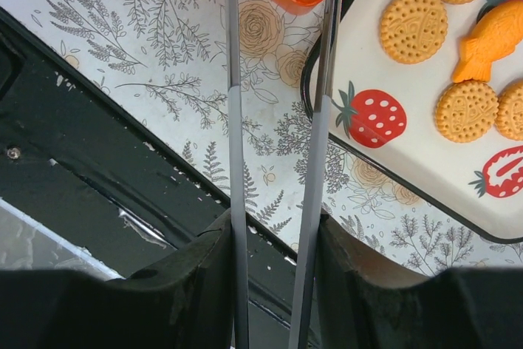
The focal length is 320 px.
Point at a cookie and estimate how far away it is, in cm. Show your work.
Location: (413, 20)
Edges: (379, 29), (447, 29)
Size in pixels = 447 − 379 = 68 px
True size ≈ 4.9 cm
Depth = focal length × true size / size in pixels = 320 × 4.9 / 68 = 23.1 cm
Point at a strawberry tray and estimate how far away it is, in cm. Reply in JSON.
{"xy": [504, 184], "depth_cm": 28.4}
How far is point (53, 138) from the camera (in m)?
0.25
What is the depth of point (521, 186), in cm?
28.6
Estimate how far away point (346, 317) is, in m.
0.07
